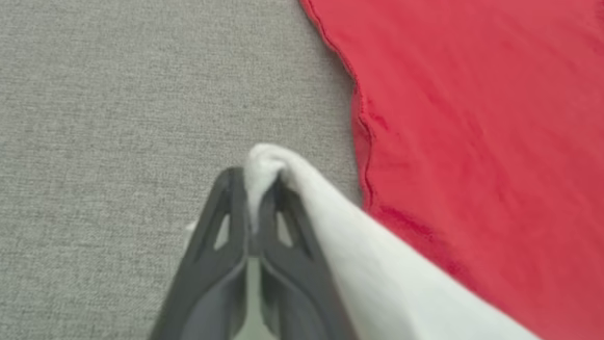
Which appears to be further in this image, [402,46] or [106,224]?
[402,46]

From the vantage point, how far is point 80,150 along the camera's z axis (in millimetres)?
197

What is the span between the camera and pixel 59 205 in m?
0.179

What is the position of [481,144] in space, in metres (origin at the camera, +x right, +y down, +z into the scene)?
(0.081, -0.012, 0.241)

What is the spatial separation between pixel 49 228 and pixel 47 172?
0.087ft

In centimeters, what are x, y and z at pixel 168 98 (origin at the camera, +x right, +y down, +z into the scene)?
(-6.1, -3.3, 22.6)

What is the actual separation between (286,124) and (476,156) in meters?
0.085

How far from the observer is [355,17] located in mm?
296

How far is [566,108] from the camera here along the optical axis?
0.893 feet

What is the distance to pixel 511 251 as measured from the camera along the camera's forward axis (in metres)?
0.203

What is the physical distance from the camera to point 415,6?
320 millimetres

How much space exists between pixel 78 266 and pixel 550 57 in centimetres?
27.6

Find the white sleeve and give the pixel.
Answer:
[399,312]

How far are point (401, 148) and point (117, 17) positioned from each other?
0.166 meters

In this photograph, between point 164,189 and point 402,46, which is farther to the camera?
point 402,46

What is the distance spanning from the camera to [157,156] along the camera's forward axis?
0.202 metres

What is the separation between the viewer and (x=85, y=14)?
0.259 meters

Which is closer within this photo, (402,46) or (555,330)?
(555,330)
